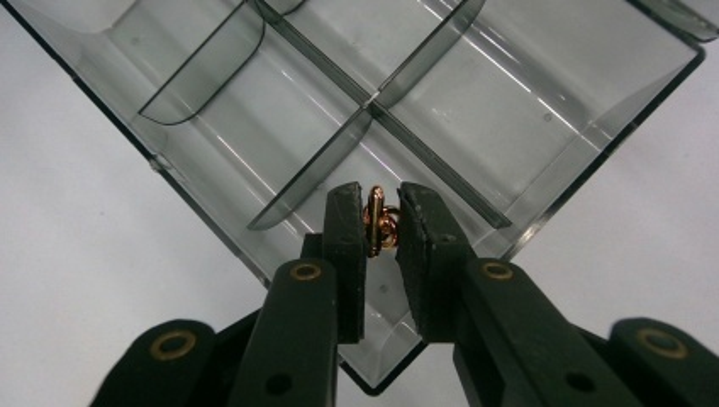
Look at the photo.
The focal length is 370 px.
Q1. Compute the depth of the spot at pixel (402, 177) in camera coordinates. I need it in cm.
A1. 14.0 cm

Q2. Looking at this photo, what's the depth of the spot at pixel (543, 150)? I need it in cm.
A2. 13.6 cm

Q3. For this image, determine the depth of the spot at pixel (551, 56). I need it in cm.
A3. 13.9 cm

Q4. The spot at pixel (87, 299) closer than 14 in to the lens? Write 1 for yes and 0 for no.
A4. 1

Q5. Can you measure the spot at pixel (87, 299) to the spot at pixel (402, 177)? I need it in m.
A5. 0.143 m

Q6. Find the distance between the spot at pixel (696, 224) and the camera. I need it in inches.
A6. 5.1 in

